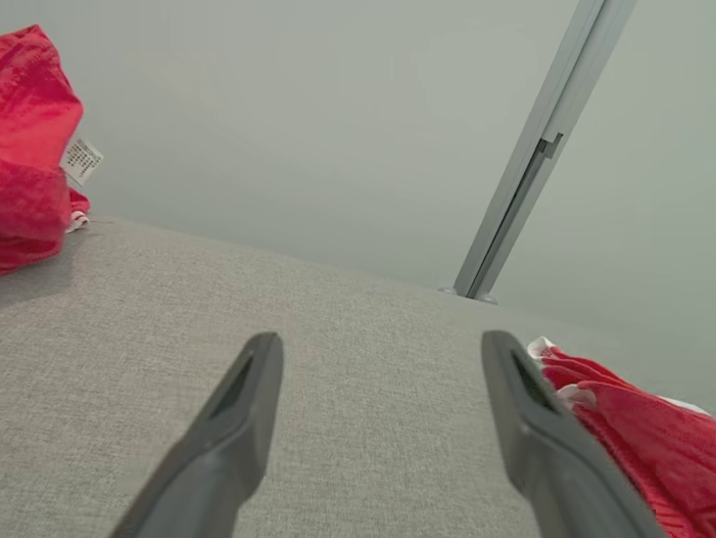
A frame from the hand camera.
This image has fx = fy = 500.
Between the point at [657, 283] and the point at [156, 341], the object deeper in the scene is the point at [657, 283].
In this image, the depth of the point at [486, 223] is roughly 73.0 cm.
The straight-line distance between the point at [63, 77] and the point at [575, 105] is 59.3 cm.
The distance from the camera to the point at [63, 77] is 31.4 cm.
